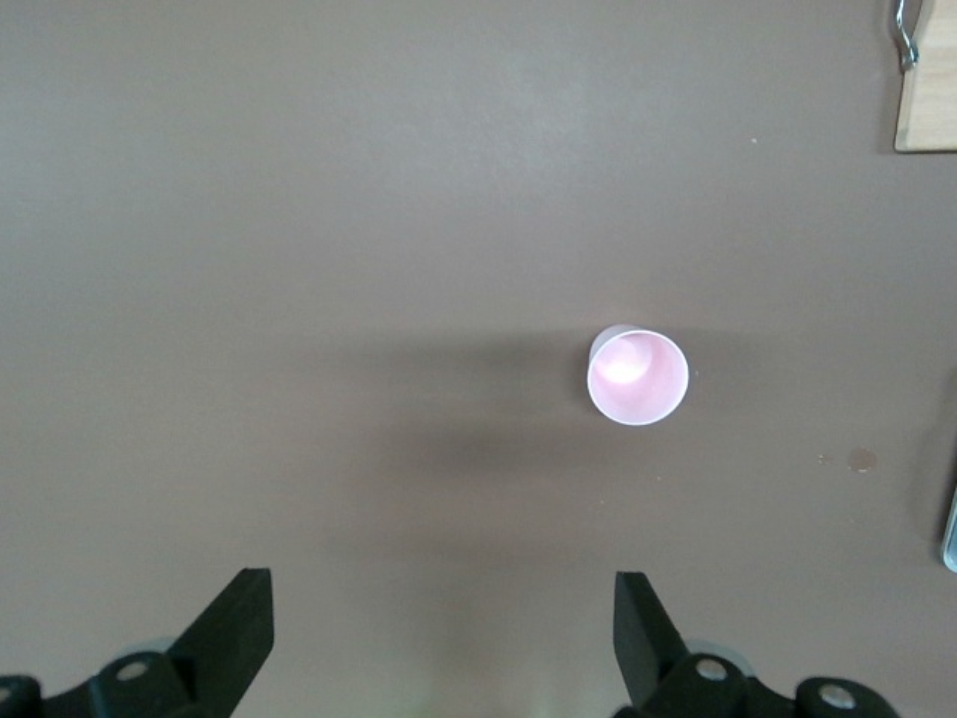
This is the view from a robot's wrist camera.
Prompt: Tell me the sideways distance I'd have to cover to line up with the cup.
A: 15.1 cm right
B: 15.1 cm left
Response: A

